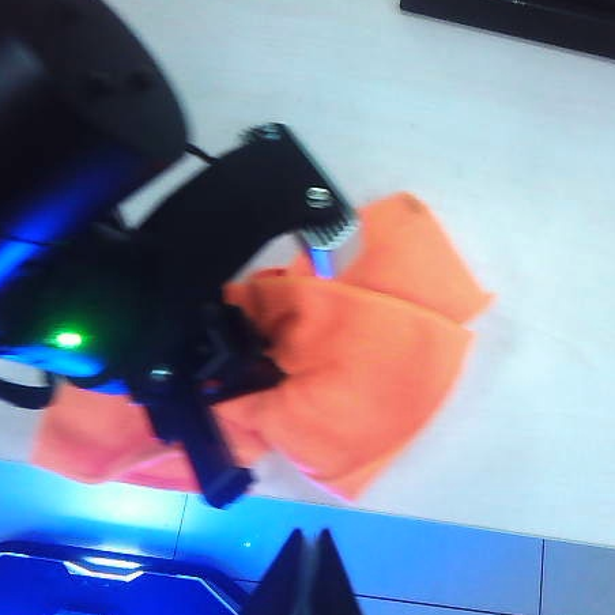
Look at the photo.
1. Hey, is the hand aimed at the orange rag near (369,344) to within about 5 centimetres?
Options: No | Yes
No
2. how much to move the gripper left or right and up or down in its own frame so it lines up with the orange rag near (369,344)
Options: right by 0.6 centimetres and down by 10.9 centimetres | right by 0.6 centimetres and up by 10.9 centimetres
right by 0.6 centimetres and down by 10.9 centimetres
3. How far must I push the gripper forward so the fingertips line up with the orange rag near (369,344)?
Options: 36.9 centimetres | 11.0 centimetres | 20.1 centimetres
20.1 centimetres
